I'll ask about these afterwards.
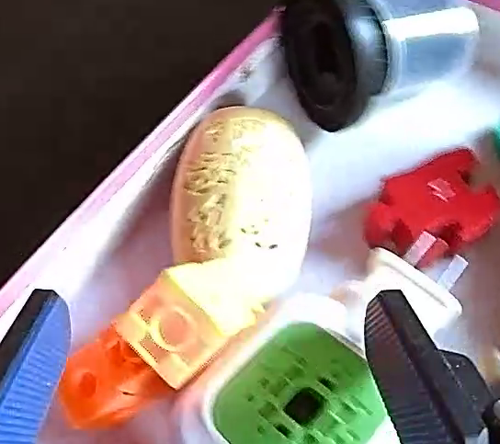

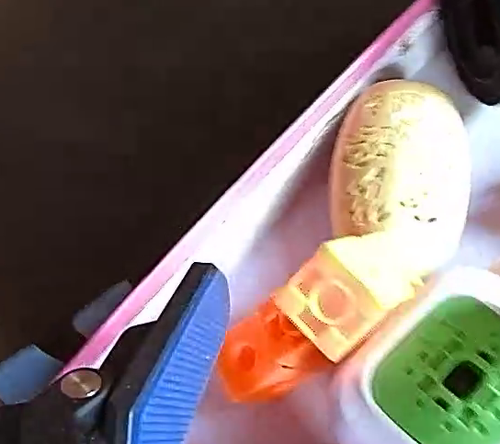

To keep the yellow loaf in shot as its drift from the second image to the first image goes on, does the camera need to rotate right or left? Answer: left
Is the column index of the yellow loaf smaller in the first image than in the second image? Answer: yes
